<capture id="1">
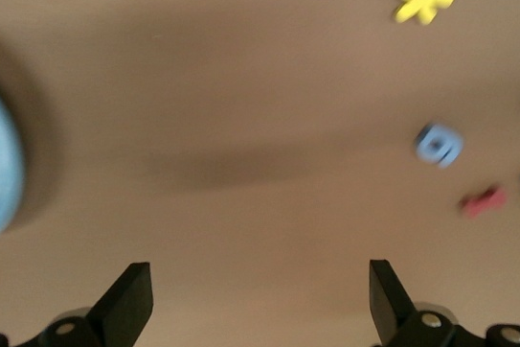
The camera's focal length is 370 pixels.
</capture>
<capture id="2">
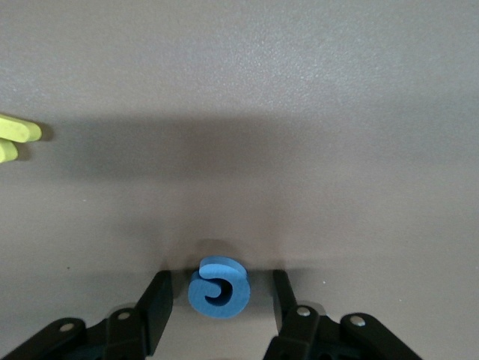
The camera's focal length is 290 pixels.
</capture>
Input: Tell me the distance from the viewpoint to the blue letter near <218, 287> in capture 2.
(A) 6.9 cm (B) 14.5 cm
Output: (B) 14.5 cm
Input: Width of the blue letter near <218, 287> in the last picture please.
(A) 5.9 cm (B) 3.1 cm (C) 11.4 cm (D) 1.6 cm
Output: (B) 3.1 cm
